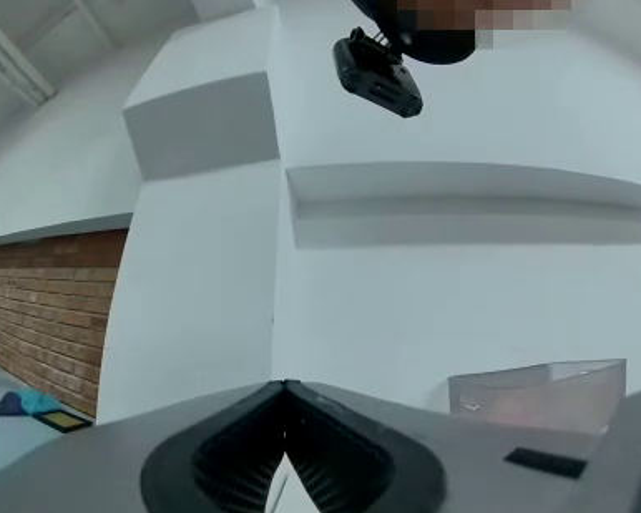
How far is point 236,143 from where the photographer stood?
53.6 cm

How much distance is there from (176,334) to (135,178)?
1.916ft

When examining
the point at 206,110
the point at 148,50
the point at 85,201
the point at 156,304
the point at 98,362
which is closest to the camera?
the point at 156,304

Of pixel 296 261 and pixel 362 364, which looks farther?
pixel 296 261

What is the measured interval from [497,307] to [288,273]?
54.1 centimetres

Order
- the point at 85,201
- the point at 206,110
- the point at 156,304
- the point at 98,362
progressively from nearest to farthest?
the point at 156,304 < the point at 206,110 < the point at 98,362 < the point at 85,201

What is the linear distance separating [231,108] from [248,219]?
0.264 meters

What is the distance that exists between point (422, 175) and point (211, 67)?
0.587 metres

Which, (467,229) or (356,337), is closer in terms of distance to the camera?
(356,337)

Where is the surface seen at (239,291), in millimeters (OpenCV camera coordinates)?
(-148, 65, 446)

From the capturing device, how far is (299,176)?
0.609 meters

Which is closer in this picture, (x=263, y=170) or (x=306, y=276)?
(x=263, y=170)

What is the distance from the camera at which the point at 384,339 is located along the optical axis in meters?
0.583

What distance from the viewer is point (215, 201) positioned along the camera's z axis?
525 millimetres

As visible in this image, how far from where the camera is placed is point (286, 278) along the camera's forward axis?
0.528 metres

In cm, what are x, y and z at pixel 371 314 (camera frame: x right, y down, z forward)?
(12.5, 14.0, 60.5)

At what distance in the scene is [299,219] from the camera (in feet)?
2.313

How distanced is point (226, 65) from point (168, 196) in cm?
35.3

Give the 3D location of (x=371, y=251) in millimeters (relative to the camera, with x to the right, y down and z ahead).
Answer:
(133, -13, 662)

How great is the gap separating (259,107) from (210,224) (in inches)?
11.25

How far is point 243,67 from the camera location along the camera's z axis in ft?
1.553

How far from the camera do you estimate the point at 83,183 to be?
688 millimetres

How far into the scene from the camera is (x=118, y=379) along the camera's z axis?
389 mm
